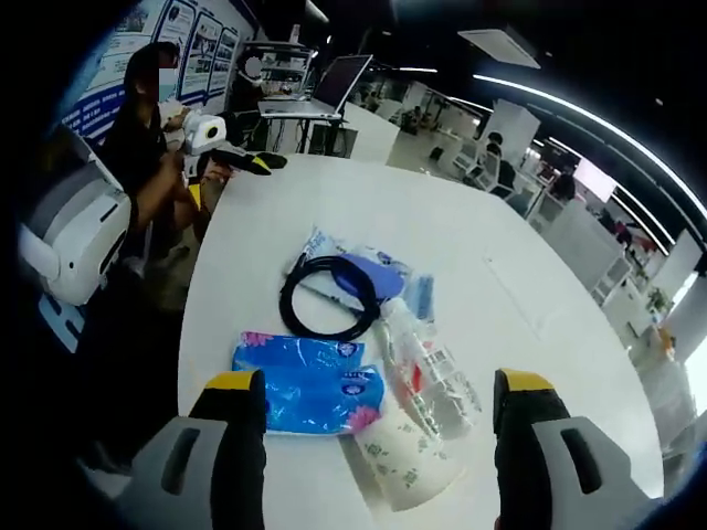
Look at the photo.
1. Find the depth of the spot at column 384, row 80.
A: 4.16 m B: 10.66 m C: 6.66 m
A
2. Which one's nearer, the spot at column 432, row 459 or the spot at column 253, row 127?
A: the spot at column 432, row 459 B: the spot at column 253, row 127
A
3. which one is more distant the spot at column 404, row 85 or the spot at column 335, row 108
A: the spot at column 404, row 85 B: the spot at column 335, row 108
A
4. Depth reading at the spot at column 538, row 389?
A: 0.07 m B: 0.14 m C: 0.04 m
A
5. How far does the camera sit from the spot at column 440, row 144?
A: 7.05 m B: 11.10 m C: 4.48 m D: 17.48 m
C
